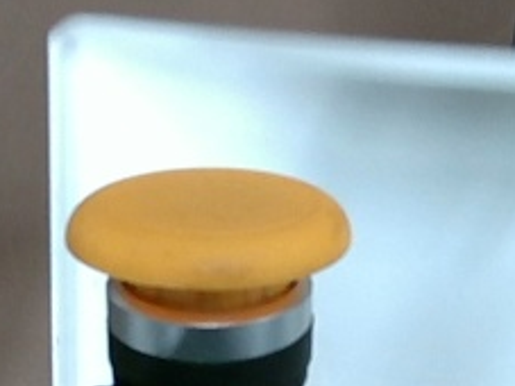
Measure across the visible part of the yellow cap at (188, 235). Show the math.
Physical size ~ 3.9 cm
Edges: (66, 235), (348, 235)
Size in the image = 348 - 66 = 282 px
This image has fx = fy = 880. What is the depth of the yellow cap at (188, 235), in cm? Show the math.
Distance = focal length * physical size / size in the image = 880 * 3.9 / 282 = 12.2 cm
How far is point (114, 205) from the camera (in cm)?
12.5
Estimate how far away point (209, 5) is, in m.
0.421
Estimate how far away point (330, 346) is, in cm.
23.4
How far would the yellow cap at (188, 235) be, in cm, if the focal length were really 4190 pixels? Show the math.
Distance = focal length * physical size / size in the image = 4190 * 3.9 / 282 = 57.9 cm
